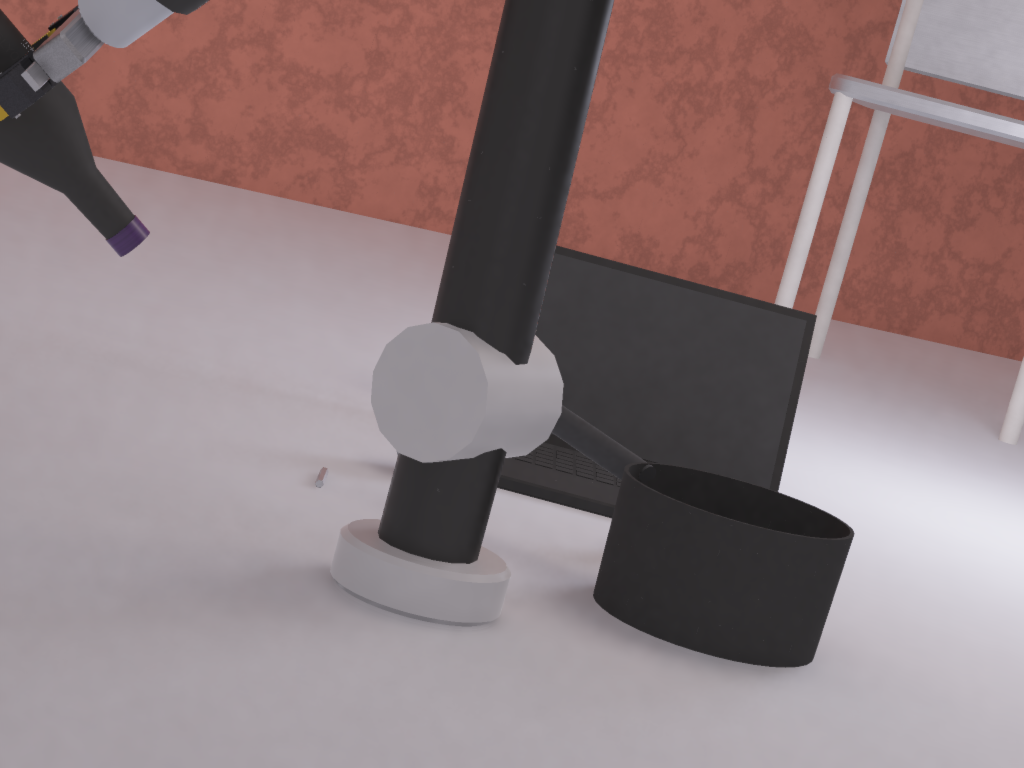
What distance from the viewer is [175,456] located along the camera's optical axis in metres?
1.596

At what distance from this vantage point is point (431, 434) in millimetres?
1319

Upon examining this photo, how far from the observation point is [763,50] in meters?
4.236

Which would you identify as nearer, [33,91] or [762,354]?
[33,91]

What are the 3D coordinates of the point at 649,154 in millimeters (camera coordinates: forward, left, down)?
(4186, -274, -457)

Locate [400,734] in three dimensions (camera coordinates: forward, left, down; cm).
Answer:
(110.4, 5.9, 18.4)

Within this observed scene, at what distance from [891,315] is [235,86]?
156.1cm

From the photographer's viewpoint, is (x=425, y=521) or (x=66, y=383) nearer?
(x=425, y=521)

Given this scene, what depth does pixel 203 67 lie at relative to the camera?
3760mm

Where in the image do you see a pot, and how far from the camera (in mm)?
[713,558], 1425 mm

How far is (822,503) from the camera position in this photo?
85.01 inches

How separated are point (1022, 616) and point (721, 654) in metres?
0.522

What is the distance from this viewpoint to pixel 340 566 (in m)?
1.351

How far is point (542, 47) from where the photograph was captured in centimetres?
129.9

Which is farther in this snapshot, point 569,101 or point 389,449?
point 389,449

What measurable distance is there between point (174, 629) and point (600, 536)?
60.0 cm

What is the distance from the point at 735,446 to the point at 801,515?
462 millimetres

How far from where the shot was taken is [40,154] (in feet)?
5.110
